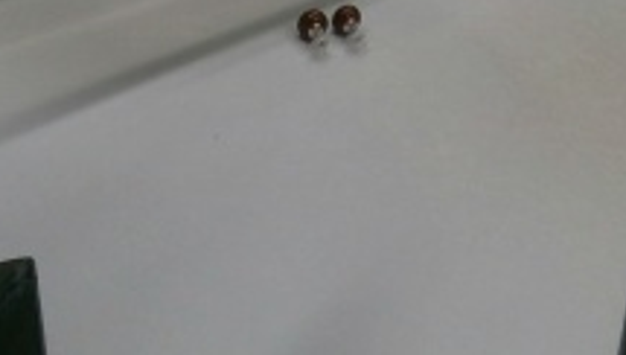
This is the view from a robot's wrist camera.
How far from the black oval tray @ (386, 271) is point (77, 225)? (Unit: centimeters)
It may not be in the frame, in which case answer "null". null
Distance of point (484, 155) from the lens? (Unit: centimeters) 22.1 cm
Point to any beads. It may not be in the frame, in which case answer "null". (347, 18)
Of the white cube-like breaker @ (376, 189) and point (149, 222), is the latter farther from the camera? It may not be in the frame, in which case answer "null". null
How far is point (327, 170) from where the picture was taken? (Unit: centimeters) 19.9 cm
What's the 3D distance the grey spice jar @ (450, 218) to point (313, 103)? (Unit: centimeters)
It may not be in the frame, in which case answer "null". null
